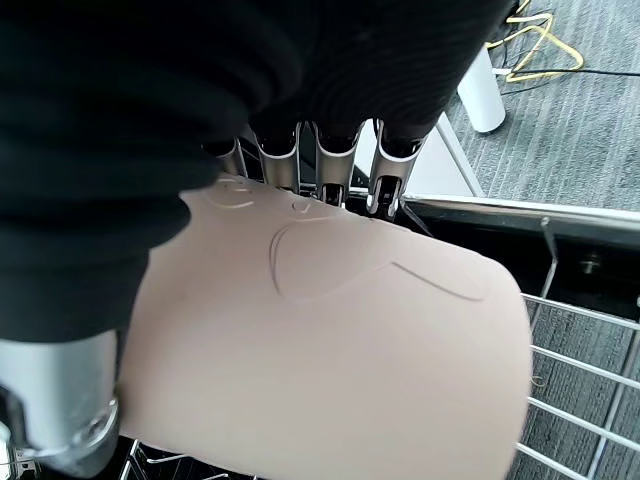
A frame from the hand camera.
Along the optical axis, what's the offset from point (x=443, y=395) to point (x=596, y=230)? Approx. 0.065 m
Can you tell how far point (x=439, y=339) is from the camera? Approx. 0.103 m
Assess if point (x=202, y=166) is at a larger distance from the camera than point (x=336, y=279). No
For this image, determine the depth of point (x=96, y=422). Approx. 0.073 m
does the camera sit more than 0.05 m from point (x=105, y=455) Yes
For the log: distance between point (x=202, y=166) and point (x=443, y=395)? Approx. 0.094 m
